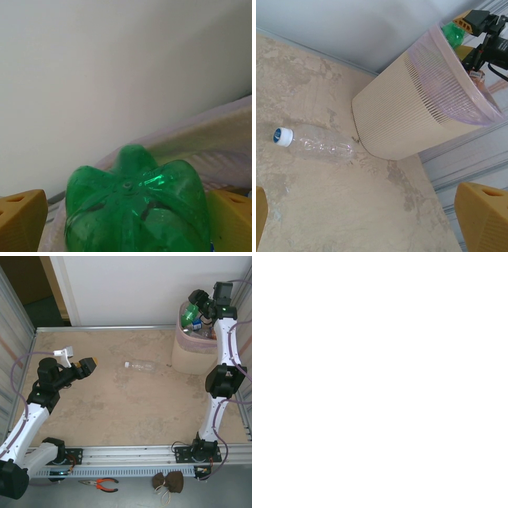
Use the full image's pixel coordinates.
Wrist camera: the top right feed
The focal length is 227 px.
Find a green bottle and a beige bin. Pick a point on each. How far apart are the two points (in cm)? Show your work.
Green bottle: pixel (455, 32), depth ≈ 52.3 cm
Beige bin: pixel (405, 113), depth ≈ 49.5 cm
Difference across the image ≈ 22.5 cm
Depth difference = 52.3 - 49.5 = 2.8 cm
Distance = √(difference across the image² + depth difference²) = √(22.5² + 2.8²) = 22.7 cm
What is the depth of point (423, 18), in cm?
81.5
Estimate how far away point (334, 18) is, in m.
0.685
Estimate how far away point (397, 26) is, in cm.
80.8
